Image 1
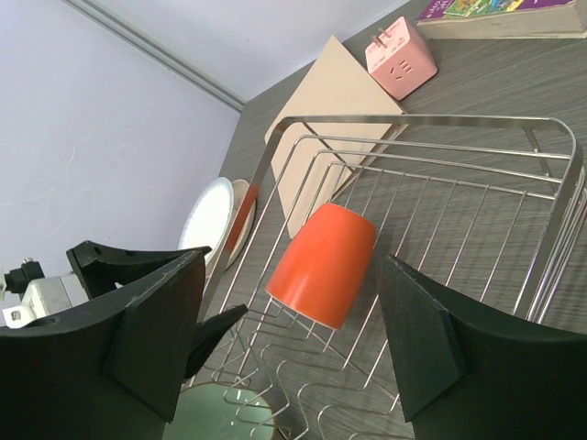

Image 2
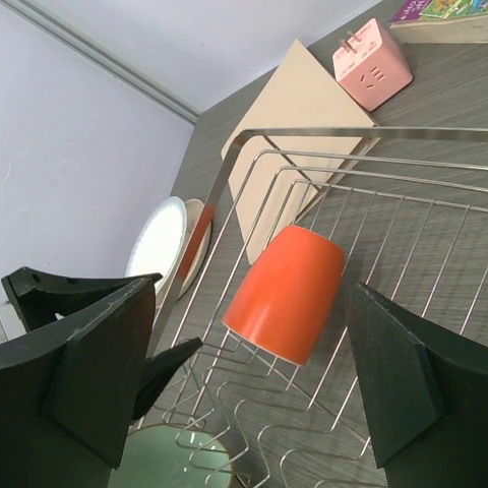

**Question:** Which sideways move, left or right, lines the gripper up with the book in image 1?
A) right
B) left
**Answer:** A

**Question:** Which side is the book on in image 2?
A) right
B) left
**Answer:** A

